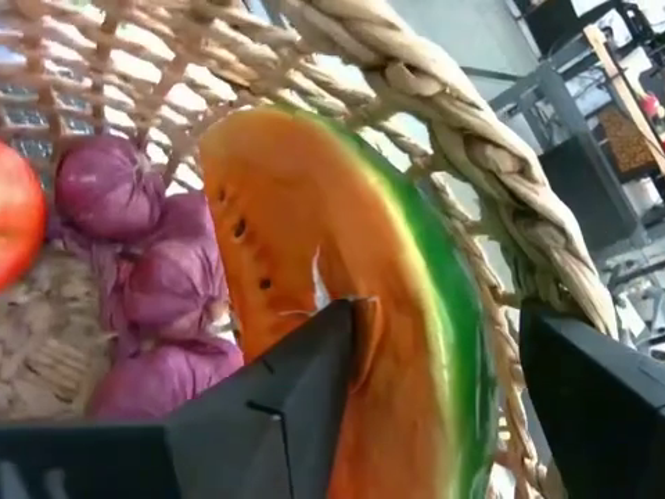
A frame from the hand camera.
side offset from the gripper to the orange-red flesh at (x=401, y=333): 1 cm left.
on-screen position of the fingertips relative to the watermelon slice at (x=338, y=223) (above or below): Below.
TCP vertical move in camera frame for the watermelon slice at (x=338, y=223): Up.
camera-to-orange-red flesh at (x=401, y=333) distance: 10 cm.
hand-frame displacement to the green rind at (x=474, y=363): 1 cm right; 0 cm down; 1 cm back.
